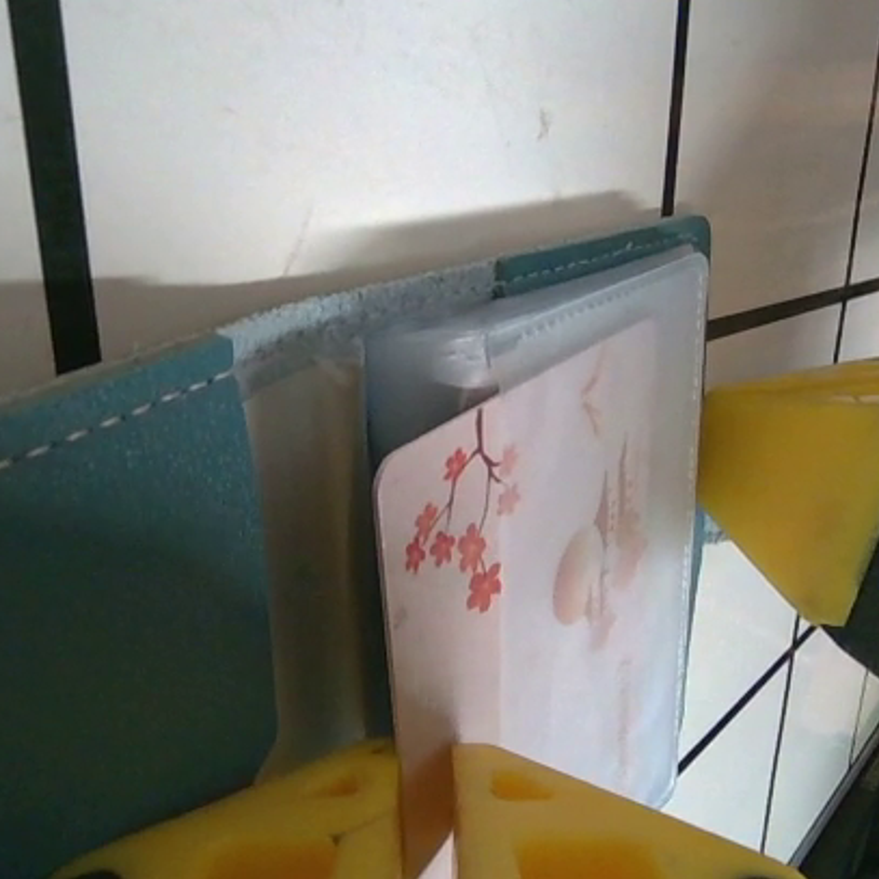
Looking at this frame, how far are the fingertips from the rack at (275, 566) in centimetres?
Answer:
Not in frame
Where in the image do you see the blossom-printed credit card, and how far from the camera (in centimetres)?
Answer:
(538, 577), 9.8 cm
